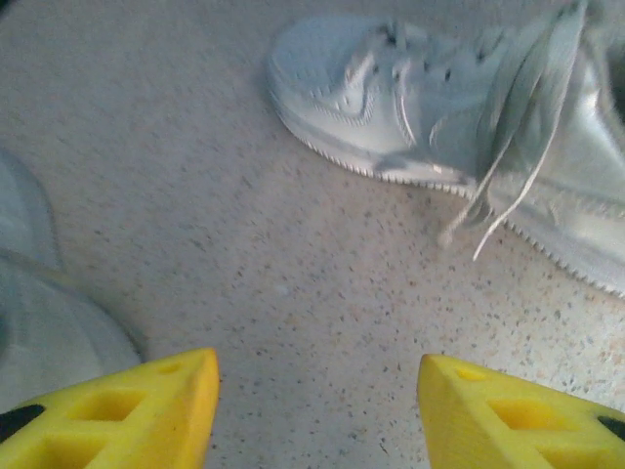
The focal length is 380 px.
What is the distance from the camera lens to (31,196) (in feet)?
0.957

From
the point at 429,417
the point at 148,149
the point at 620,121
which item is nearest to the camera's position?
the point at 429,417

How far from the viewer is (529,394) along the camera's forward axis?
2.77 inches

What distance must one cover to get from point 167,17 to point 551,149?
34.1cm

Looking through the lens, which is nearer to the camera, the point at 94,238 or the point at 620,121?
the point at 620,121

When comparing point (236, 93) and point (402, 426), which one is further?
point (236, 93)

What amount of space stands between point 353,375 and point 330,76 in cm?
16.8

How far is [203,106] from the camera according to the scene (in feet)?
0.987

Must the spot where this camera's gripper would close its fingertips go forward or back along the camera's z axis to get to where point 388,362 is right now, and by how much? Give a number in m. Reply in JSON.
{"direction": "forward", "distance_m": 0.122}

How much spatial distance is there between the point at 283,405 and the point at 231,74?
0.248 metres

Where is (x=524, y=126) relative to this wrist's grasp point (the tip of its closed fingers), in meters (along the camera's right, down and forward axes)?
(0.084, -0.077, 0.058)

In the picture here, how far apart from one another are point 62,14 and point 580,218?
47.3 centimetres

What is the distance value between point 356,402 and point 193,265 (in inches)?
5.37

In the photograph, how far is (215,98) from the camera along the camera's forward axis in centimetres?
30.2

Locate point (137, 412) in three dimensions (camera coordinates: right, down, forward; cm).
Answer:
(-3.0, 3.1, 6.4)

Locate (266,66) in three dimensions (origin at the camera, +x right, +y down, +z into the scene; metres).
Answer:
(-0.037, -0.133, 0.302)

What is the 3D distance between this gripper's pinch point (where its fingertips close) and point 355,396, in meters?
0.134

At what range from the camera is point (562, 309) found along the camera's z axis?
0.206 meters

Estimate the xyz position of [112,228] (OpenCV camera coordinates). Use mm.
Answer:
(-149, -4, 282)

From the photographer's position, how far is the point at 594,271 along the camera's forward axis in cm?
19.5

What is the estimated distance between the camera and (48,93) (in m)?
0.343

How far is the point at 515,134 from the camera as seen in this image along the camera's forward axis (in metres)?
0.156

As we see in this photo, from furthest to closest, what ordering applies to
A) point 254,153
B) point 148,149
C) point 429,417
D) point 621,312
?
1. point 148,149
2. point 254,153
3. point 621,312
4. point 429,417

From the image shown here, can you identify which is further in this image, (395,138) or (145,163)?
(145,163)

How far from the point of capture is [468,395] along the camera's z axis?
0.227 ft

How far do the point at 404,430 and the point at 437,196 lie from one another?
0.451ft

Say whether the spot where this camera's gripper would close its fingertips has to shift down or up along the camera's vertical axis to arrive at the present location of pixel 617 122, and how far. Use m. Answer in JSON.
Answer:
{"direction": "up", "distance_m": 0.074}
